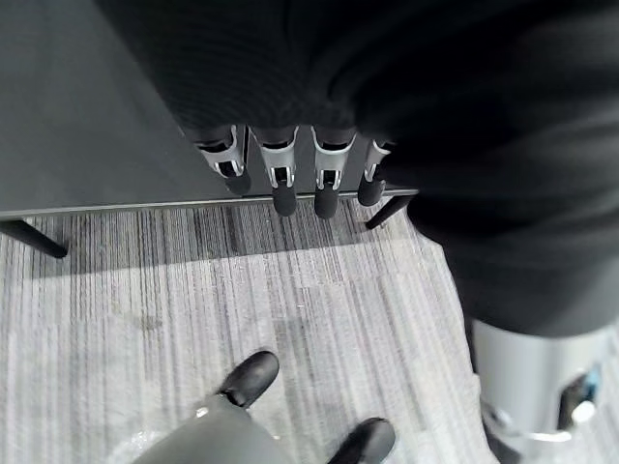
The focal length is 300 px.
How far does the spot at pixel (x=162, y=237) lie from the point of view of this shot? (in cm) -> 60.5 centimetres
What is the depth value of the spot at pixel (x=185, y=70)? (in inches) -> 2.7 inches
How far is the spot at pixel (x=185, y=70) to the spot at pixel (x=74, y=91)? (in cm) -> 24.5 centimetres
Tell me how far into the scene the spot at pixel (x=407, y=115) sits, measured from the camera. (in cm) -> 6.4 centimetres
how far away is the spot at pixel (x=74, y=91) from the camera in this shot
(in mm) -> 236 millimetres
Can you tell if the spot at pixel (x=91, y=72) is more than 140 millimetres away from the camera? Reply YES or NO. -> YES
